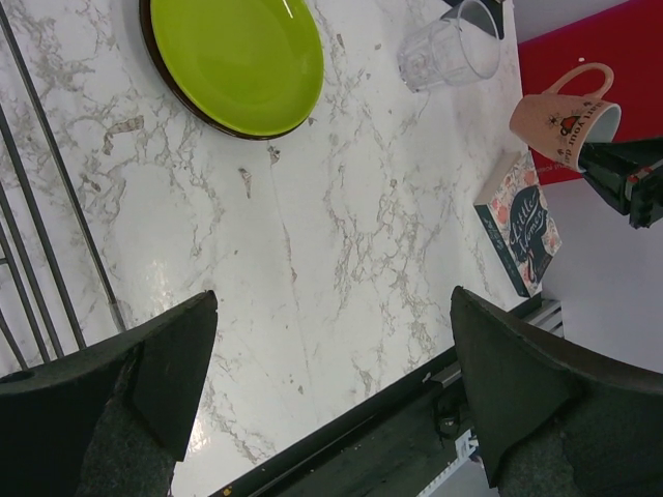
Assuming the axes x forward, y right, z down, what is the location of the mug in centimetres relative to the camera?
(40.2, 21.8, -12.6)
